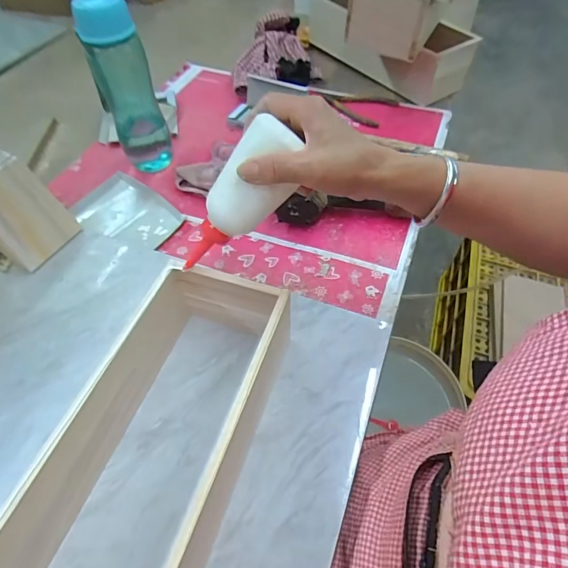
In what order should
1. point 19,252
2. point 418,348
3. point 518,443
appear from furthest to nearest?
point 418,348 > point 19,252 > point 518,443

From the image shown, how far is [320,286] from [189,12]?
3.201 feet

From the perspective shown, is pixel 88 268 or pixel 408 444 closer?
pixel 408 444

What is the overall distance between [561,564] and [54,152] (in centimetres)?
81.9

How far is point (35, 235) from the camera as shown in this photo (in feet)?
1.60

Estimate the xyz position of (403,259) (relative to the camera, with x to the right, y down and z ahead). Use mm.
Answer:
(155, -32, 509)

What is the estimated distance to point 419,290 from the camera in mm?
1340

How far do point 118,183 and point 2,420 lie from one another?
37.1 centimetres

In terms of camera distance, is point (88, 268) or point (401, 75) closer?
point (88, 268)

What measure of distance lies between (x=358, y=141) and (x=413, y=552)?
0.32 metres

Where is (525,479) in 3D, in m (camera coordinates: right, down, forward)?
(0.102, 0.082, 0.166)

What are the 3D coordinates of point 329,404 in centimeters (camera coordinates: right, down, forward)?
(4.4, 11.8, 38.5)

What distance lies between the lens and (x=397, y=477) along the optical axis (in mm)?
360

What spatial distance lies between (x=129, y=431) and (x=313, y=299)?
0.800 ft

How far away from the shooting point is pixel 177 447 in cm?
36.5

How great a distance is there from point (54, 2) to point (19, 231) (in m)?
0.99

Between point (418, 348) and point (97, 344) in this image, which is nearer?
point (97, 344)

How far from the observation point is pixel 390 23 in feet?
2.04

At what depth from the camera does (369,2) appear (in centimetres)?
62.8

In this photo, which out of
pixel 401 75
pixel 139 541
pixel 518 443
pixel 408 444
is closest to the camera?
pixel 518 443

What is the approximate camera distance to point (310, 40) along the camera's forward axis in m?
0.90

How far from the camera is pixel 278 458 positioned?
1.174ft

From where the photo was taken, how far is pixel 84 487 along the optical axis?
34.2 cm
